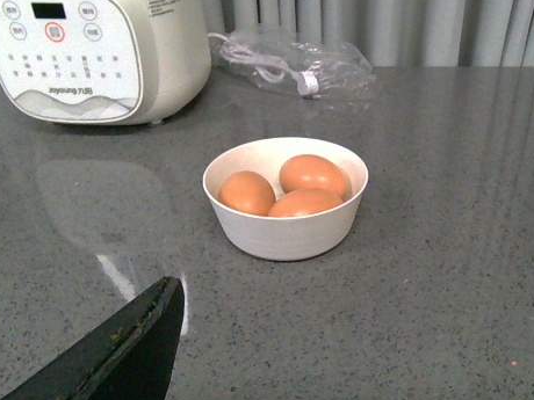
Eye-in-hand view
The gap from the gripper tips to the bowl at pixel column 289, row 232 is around 19.7 cm.
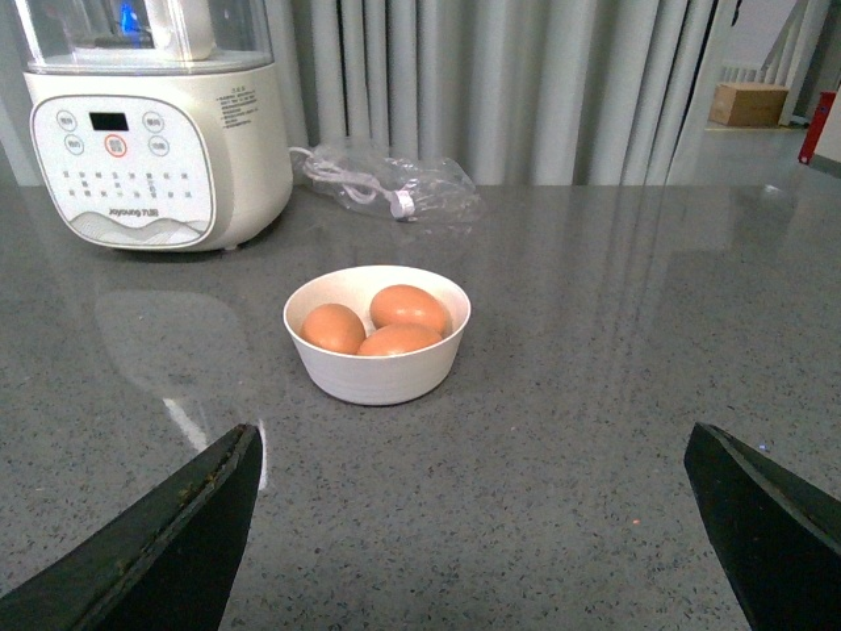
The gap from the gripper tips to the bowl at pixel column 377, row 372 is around 19.6 cm.
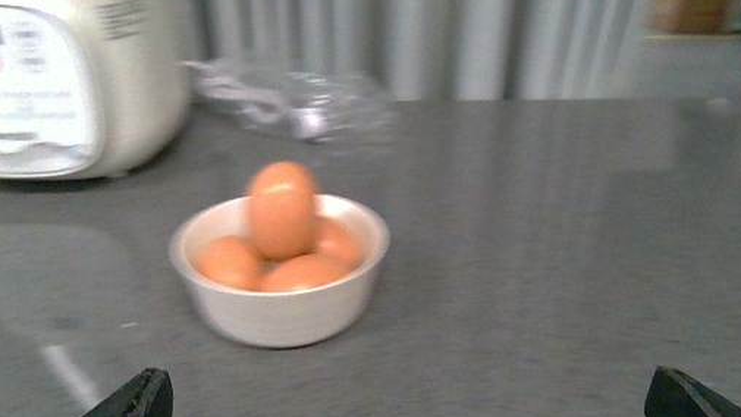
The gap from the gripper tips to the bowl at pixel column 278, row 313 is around 20.1 cm.
